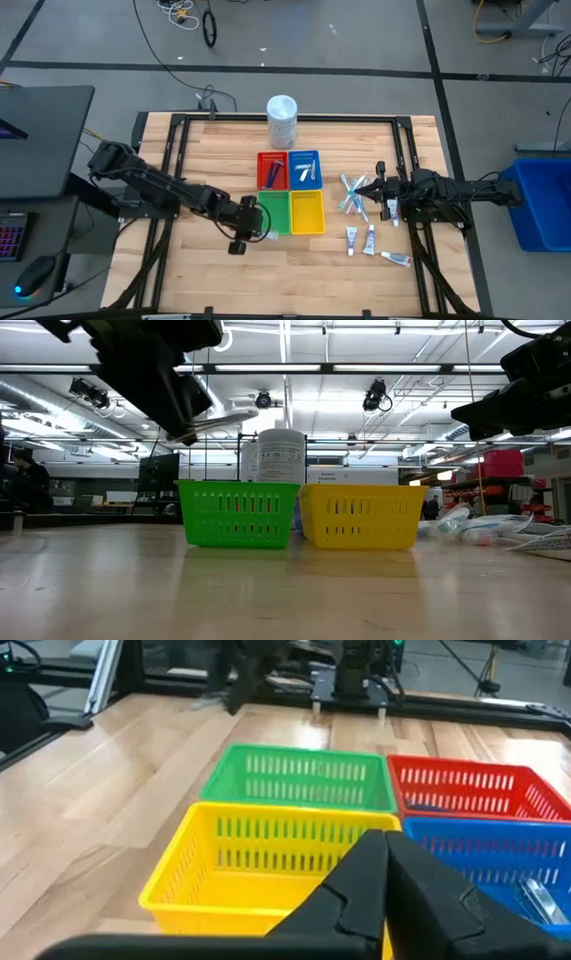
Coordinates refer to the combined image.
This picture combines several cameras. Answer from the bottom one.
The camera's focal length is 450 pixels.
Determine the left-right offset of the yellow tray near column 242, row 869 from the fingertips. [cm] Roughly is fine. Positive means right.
-9
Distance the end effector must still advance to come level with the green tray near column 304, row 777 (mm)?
315
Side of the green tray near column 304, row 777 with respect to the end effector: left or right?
left
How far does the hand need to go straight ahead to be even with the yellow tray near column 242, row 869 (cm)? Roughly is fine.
20
